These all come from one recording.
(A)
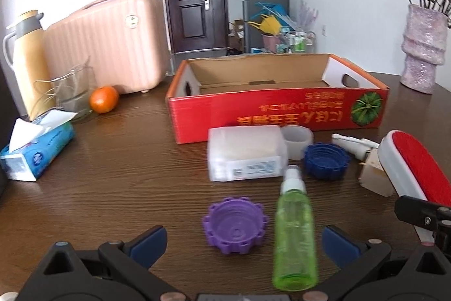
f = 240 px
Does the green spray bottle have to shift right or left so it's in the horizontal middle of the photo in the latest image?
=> Left
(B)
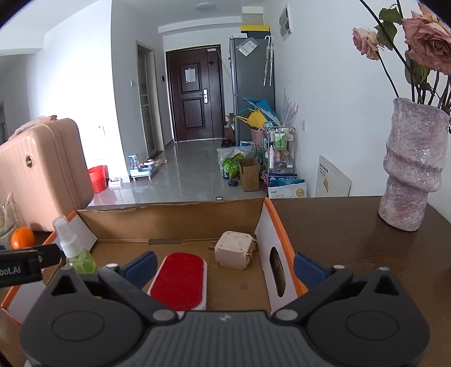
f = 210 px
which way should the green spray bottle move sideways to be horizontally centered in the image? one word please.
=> Right
